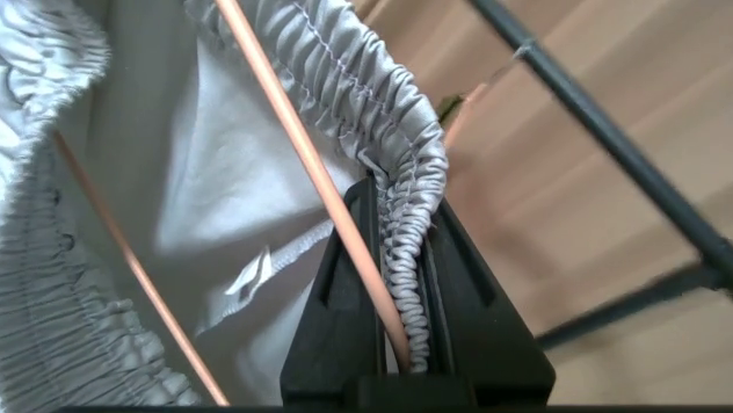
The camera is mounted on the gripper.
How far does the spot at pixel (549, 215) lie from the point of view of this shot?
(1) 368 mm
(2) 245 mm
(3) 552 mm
(3)
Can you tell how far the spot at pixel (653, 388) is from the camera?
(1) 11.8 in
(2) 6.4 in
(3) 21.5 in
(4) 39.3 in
(3)
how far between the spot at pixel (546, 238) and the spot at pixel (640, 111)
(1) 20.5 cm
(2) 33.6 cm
(1)
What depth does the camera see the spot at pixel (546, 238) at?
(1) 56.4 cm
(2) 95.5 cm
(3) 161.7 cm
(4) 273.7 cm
(1)
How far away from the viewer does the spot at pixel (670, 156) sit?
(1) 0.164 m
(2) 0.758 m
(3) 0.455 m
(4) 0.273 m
(3)
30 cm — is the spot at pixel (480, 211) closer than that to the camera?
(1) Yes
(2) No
(2)
